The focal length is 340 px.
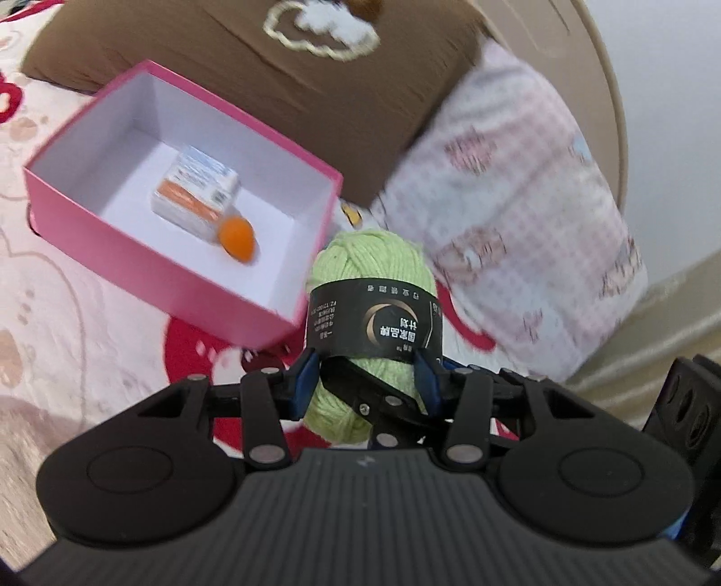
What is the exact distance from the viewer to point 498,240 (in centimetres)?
56.0

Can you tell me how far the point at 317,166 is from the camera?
38.5 cm

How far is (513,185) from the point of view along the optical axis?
0.499 metres

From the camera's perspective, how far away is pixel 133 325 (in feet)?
0.888

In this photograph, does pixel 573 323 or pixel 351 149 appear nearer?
pixel 351 149

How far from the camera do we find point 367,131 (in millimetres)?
443

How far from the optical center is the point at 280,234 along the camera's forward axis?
43.8cm

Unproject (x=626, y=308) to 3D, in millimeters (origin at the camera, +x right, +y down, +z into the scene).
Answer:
(615, 63, 613)

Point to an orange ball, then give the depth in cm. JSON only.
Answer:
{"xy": [237, 237], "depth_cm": 35.4}

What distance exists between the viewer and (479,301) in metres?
0.630

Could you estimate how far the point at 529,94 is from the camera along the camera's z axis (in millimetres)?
413

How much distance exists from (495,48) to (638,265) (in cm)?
55.6

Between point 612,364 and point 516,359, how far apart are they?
19.47 inches

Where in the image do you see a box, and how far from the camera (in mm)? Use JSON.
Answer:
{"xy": [153, 266], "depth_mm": 235}

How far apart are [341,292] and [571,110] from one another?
1.887ft

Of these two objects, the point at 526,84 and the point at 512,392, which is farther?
the point at 526,84

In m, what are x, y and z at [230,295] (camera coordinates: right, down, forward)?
(-0.105, 0.011, 0.253)

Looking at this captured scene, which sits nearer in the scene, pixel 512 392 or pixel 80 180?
pixel 512 392

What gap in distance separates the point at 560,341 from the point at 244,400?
0.747 meters
